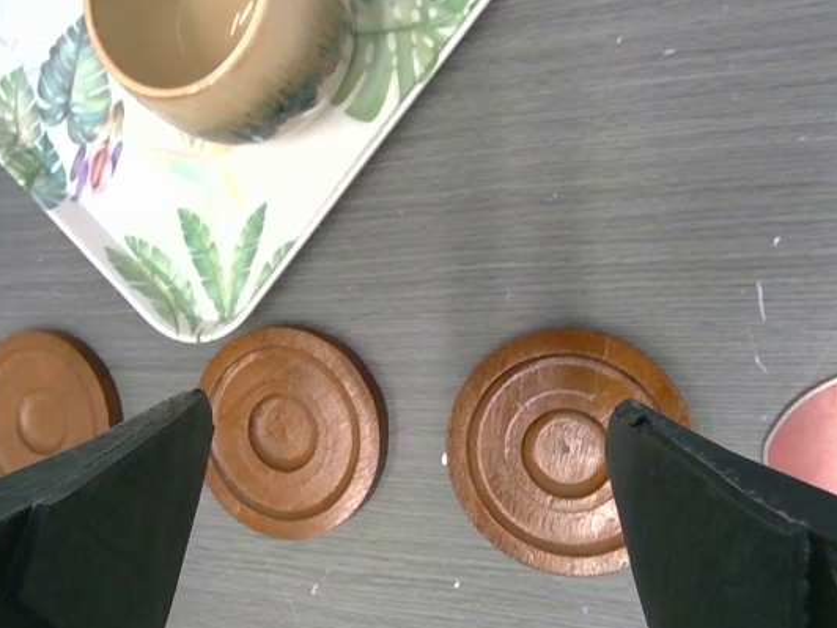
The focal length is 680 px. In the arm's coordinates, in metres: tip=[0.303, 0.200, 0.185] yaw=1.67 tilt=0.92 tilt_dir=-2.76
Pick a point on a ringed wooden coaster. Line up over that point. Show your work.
Ringed wooden coaster: at (549, 386)
Where the gripper would land: (536, 371)
Offset right in the picture ~ 0.006 m
Offset up in the picture ~ -0.006 m
Picture right, in the arm's axes = (cos(yaw), sin(yaw)) = (cos(1.67), sin(1.67)) = (-0.099, 0.995)
Picture up, in the arm's axes = (-sin(yaw), cos(yaw)) = (-0.995, -0.099)
Move = offset right * picture right + offset up * picture up = 0.006 * (-0.099, 0.995) + (-0.006) * (-0.995, -0.099) = (0.005, 0.007) m
Target = tip + move = (0.303, 0.200) + (0.005, 0.007) = (0.308, 0.207) m
Distance to move = sqrt(0.005**2 + 0.007**2) = 0.009 m
Lined up before the move (within 0.02 m)? 0.009 < 0.02, so yes
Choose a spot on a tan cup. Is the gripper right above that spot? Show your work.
Tan cup: at (219, 21)
Where the gripper would land: (536, 371)
Offset right in the picture ~ -0.144 m
Offset up in the picture ~ 0.165 m
Picture right, in the arm's axes = (cos(yaw), sin(yaw)) = (cos(1.67), sin(1.67)) = (-0.099, 0.995)
Picture up, in the arm's axes = (-sin(yaw), cos(yaw)) = (-0.995, -0.099)
Move = offset right * picture right + offset up * picture up = -0.144 * (-0.099, 0.995) + 0.165 * (-0.995, -0.099) = (-0.150, -0.160) m
Target = tip + move = (0.303, 0.200) + (-0.150, -0.160) = (0.153, 0.040) m
Distance to move = sqrt((-0.150)**2 + (-0.160)**2) = 0.219 m
Lined up (within 0.02 m)? 0.219 >= 0.02, so no
